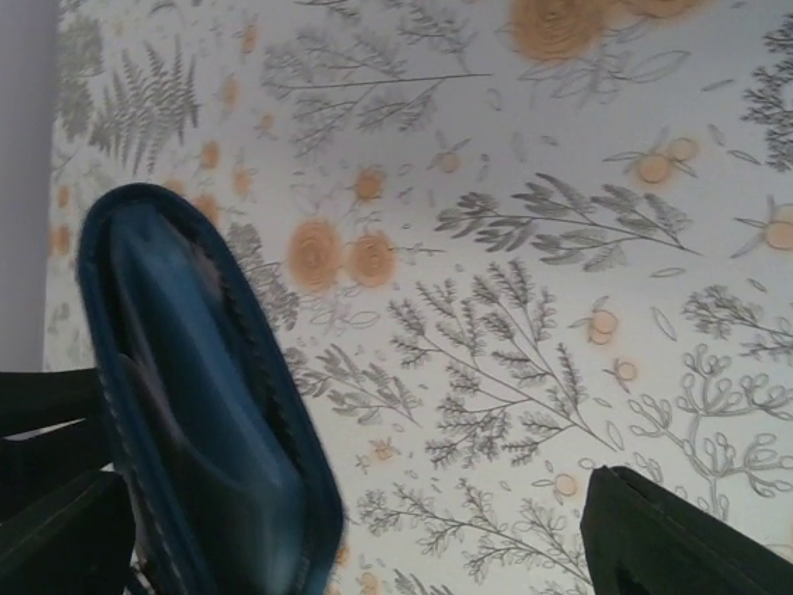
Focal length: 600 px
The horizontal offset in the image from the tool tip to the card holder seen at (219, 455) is 2.1 cm to the left.
